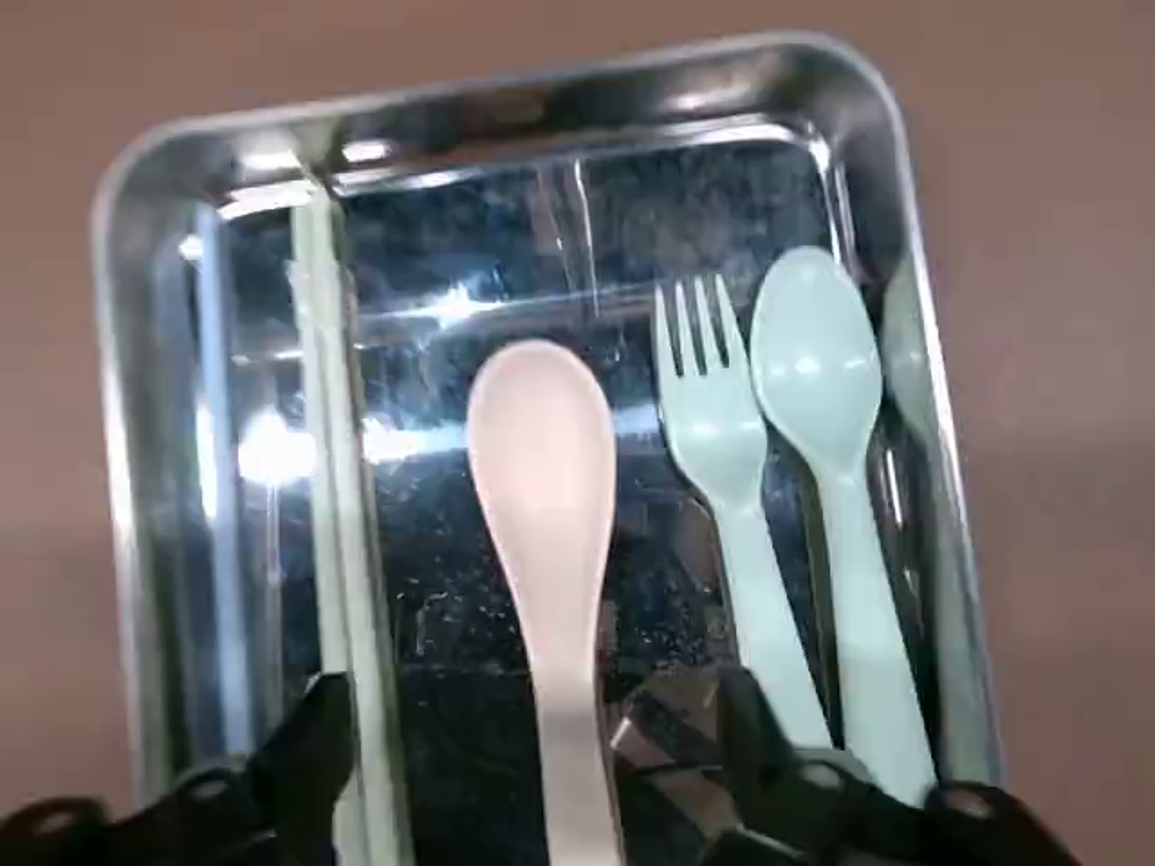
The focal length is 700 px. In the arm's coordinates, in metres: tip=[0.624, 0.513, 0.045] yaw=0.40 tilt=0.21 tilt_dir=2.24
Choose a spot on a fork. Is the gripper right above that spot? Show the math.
Fork: pixel (724, 451)
Where the gripper would land: (550, 659)
Error right in the picture ~ 0.044 m
Error up in the picture ~ 0.053 m
Picture right, in the arm's axes = (cos(yaw), sin(yaw)) = (cos(0.40), sin(0.40)) = (0.921, 0.389)
Picture up, in the arm's axes = (-sin(yaw), cos(yaw)) = (-0.389, 0.921)
Move = error right * picture right + error up * picture up = 0.044 * (0.921, 0.389) + 0.053 * (-0.389, 0.921) = (0.020, 0.066) m
Target = tip + move = (0.624, 0.513) + (0.020, 0.066) = (0.644, 0.579) m
Length of the move = sqrt(0.020**2 + 0.066**2) = 0.069 m
Lined up (within 0.02 m)? 0.069 >= 0.02, so no
